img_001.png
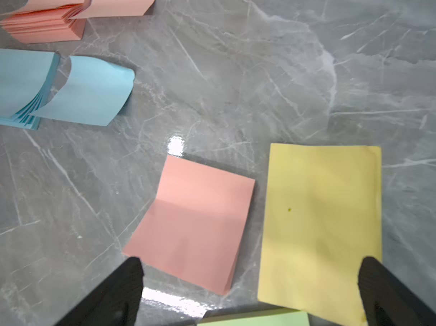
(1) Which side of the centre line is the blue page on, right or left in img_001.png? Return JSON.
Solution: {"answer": "left"}
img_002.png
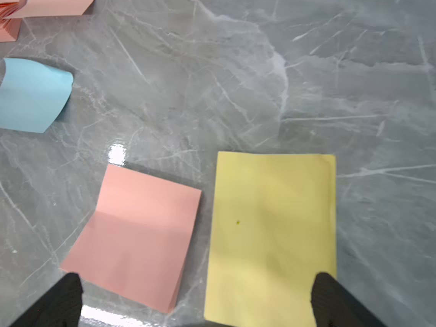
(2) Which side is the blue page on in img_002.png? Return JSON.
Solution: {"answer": "left"}
